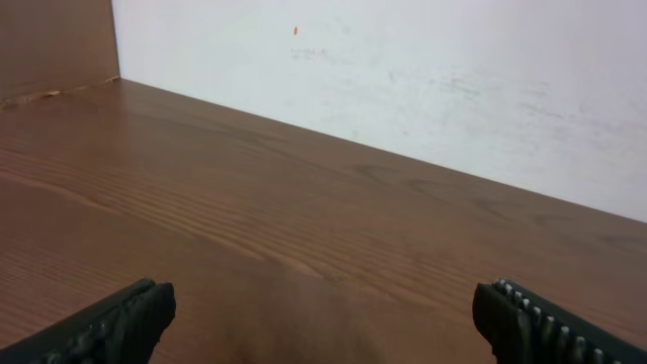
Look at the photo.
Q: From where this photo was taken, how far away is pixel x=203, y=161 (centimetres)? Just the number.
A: 46.3
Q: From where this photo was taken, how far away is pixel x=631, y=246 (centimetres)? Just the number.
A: 49.8
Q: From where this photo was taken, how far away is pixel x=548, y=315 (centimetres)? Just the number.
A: 7.1
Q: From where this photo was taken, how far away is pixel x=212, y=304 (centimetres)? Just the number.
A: 27.5
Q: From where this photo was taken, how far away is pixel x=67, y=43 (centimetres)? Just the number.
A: 54.8
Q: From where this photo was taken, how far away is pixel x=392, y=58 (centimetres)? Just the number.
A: 54.3
